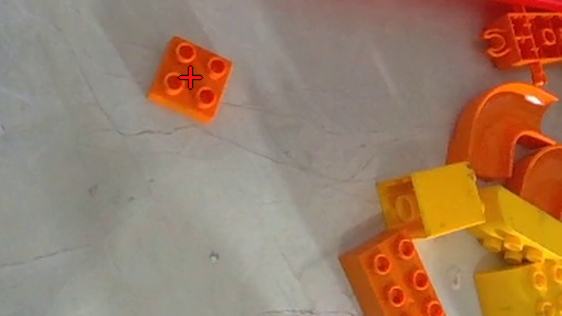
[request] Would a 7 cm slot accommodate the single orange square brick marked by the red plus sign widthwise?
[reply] Yes.
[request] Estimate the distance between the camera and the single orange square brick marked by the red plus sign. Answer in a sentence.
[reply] The single orange square brick marked by the red plus sign appears at a camera distance of 27.7 cm.
